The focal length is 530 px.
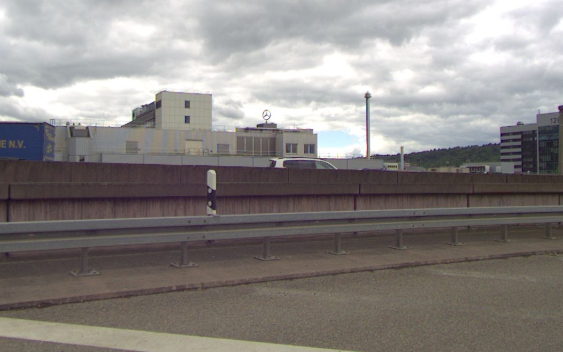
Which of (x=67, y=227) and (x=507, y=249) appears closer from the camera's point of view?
(x=67, y=227)

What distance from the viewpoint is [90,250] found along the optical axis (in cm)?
696

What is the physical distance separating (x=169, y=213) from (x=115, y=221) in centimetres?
188

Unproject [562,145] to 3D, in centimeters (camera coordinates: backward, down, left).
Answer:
(-4691, -245, -2262)

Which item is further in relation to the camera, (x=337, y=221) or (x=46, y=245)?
(x=337, y=221)

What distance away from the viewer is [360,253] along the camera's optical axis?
26.9 feet

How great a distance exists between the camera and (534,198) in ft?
41.9

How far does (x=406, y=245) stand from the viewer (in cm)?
914

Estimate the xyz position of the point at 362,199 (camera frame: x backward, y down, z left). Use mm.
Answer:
(-10036, 408, -1445)

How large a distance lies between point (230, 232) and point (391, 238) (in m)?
3.40

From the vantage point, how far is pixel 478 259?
8709 mm

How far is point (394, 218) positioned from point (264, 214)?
2.49 metres

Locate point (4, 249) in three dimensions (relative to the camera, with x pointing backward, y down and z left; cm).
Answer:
(-506, 73, 283)

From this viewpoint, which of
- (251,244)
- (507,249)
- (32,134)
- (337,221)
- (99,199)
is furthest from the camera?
(32,134)

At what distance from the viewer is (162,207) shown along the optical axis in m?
7.64

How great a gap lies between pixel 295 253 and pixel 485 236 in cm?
454

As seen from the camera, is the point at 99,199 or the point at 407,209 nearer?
the point at 99,199

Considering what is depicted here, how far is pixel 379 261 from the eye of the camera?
304 inches

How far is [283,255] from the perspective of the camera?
7665mm

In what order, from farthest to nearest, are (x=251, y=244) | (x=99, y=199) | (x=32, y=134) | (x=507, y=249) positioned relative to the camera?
(x=32, y=134) > (x=507, y=249) > (x=251, y=244) > (x=99, y=199)

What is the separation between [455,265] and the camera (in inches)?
321

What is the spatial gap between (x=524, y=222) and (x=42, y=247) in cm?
1068

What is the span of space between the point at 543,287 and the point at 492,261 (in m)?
1.53
